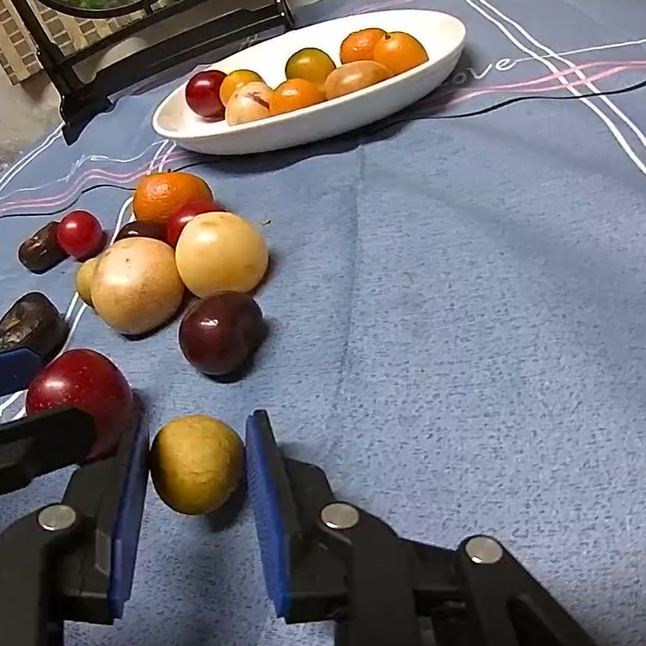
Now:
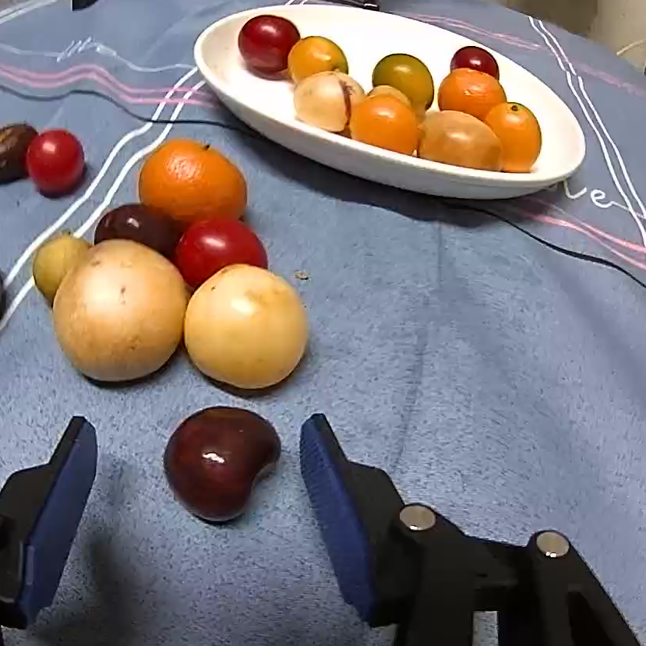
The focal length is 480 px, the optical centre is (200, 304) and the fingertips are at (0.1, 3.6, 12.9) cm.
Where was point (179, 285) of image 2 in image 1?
[167, 249]
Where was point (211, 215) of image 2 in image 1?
[182, 207]
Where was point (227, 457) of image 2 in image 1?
[217, 319]
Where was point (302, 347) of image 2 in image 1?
[263, 250]
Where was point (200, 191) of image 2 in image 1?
[171, 196]
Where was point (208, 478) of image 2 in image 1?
[206, 336]
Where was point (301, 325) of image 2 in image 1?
[251, 233]
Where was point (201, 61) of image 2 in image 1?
[158, 126]
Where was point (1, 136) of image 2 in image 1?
[37, 236]
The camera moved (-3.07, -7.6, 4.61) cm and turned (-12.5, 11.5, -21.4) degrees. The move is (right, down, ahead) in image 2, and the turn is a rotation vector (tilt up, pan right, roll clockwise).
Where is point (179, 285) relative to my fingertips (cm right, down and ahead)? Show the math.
Same point in image 1: (167, 249)
Lens distortion: small
Without the rotation = (167, 249) rotated by (12.5, -11.5, 21.4) degrees = (110, 109)
Parallax in y = 109 − 285 = -176 px
Pixels from centre = 109 − 304 = -195 px
Depth = (focal length × move down − pixels from centre × move ahead) / parallax = (480 × (-7.6) − (-195) × 4.61) / (-176) = (-3648 − (-898.95)) / (-176) = -2749.05 / (-176) = 15.6 cm
Right of the camera = (x − centre x) × depth / focal length = (179 − 200) × 15.6 / 480 = -0.7 cm
Down from the camera = (y − centre y) × depth / focal length = (285 − 304) × 15.6 / 480 = -0.6 cm
From the fingertips = (right, down, depth) − fingertips = (-0.7, -0.6, 15.6) − (0.1, 3.6, 12.9) = (-0.8, -4.2, 2.7) cm
Would the fingertips close on that exact spot? no
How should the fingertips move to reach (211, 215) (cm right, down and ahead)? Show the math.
Same point in image 1: (182, 207)
Lens distortion: small
Without the rotation = (182, 207) rotated by (12.5, -11.5, 21.4) degrees = (142, 71)
Parallax in y = 71 − 215 = -144 px
Pixels from centre = 71 − 304 = -233 px
Depth = (focal length × move down − pixels from centre × move ahead) / parallax = (480 × (-7.6) − (-233) × 4.61) / (-144) = (-3648 − (-1074.13)) / (-144) = -2573.87 / (-144) = 17.9 cm
Right of the camera = (x − centre x) × depth / focal length = (211 − 200) × 17.9 / 480 = 0.4 cm
Down from the camera = (y − centre y) × depth / focal length = (215 − 304) × 17.9 / 480 = -3.3 cm
From the fingertips = (right, down, depth) − fingertips = (0.4, -3.3, 17.9) − (0.1, 3.6, 12.9) = (0.3, -6.9, 5.0) cm
Would the fingertips close on that exact spot? no
